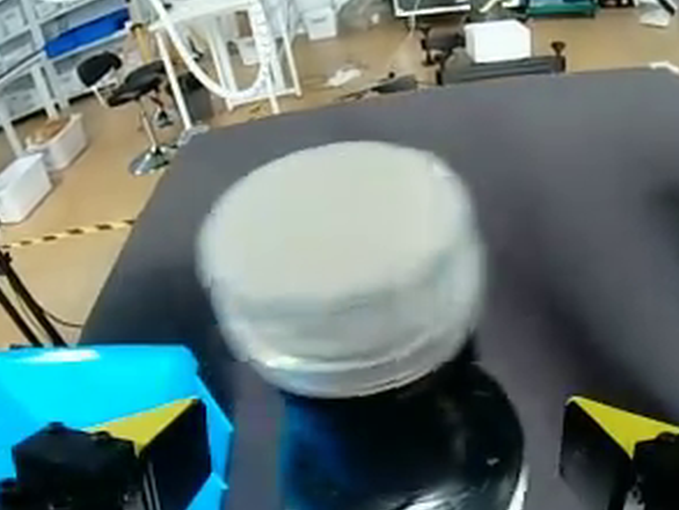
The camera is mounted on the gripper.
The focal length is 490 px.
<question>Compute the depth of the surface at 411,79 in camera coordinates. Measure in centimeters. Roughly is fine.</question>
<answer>~265 cm</answer>
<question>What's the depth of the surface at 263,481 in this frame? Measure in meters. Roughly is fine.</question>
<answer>~0.24 m</answer>
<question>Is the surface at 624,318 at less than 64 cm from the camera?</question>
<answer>yes</answer>
